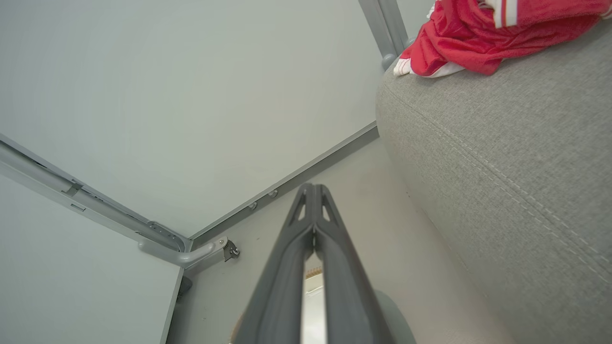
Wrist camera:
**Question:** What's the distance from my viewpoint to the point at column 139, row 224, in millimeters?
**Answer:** 826 mm

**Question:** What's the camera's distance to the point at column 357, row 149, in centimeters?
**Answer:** 81 cm

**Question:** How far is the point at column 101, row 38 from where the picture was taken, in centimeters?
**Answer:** 51 cm

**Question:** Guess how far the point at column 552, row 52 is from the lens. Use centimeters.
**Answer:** 19 cm

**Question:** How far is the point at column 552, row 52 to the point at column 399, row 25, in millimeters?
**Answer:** 478 mm

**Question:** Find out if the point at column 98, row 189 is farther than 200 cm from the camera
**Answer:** Nope

